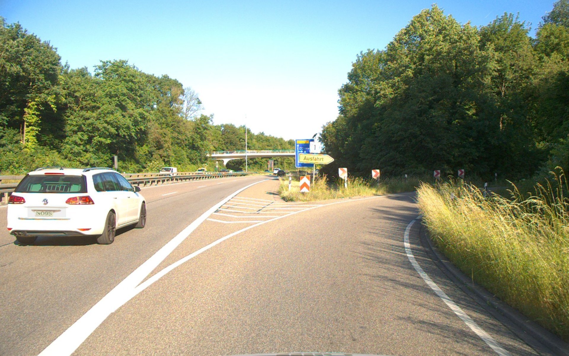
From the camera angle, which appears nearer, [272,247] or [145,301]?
[145,301]

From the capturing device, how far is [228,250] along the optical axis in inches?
369

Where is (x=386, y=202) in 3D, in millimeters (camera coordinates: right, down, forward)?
(5104, 1366, 25206)

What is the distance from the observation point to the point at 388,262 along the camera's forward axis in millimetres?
8847

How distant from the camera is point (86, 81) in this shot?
7178 cm

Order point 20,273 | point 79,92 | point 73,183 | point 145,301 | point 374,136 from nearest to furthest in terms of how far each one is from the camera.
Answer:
point 145,301
point 20,273
point 73,183
point 374,136
point 79,92

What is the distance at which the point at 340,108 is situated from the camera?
258 ft

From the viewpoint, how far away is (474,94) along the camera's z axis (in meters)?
44.0

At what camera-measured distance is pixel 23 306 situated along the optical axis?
530 cm

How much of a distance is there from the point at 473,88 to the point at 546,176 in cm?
3524

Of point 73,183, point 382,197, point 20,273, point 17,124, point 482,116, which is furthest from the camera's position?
point 17,124

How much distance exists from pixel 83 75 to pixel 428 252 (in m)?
79.7

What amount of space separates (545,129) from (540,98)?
231 cm

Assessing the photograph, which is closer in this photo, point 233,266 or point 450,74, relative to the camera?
point 233,266

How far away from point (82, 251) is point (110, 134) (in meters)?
73.0

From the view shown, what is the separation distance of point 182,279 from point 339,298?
2244mm

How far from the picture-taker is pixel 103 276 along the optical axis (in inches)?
269

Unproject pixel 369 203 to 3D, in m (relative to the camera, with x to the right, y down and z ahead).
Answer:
(4.02, 1.35, 23.97)

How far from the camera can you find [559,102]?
82.1 feet

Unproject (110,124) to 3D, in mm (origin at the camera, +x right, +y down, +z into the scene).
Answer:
(-27759, -7482, 74130)

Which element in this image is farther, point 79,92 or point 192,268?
point 79,92

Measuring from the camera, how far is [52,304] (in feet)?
17.8

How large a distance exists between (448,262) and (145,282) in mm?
5393
